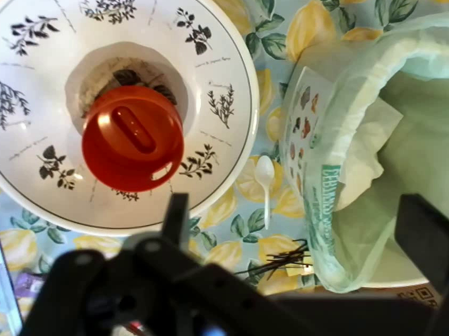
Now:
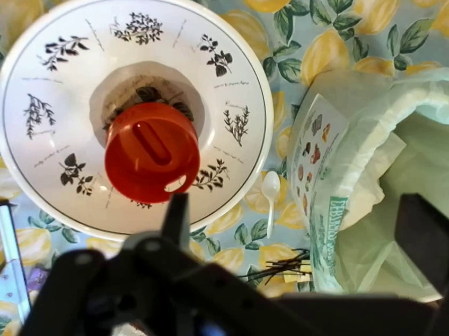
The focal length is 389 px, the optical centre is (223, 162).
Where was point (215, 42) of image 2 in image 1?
[192, 15]
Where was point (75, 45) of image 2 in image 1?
[44, 26]
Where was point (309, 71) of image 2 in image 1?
[295, 46]
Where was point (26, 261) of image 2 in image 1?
[12, 265]
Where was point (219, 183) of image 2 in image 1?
[208, 170]
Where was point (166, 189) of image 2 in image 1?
[152, 178]
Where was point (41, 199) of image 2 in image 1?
[20, 195]
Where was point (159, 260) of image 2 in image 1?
on the gripper
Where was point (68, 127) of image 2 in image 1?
[44, 117]
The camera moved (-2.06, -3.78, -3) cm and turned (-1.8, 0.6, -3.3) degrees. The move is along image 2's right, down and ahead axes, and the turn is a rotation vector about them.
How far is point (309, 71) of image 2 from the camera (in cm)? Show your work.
Same point in image 1: (295, 46)
Lens distortion: small
With the camera's turn undone = (295, 46) rotated by (1.8, -0.6, 3.3) degrees = (298, 37)
Disparity in y = 37 - 71 = -34 px
Pixels from centre = 37 - 162 = -125 px
Depth = (focal length * move down - pixels from centre * move ahead) / disparity = (389 * (-3.78) - (-125) * (-3)) / (-34) = (-1470.42 - 375) / (-34) = -1845.42 / (-34) = 54.3 cm
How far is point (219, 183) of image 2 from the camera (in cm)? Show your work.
Same point in image 1: (208, 170)
Lens distortion: small
With the camera's turn undone = (208, 170) rotated by (1.8, -0.6, 3.3) degrees = (204, 157)
Disparity in y = 157 - 183 = -26 px
Pixels from centre = 157 - 162 = -5 px
Depth = (focal length * move down - pixels from centre * move ahead) / disparity = (389 * (-3.78) - (-5) * (-3)) / (-26) = (-1470.42 - 15) / (-26) = -1485.42 / (-26) = 57.1 cm
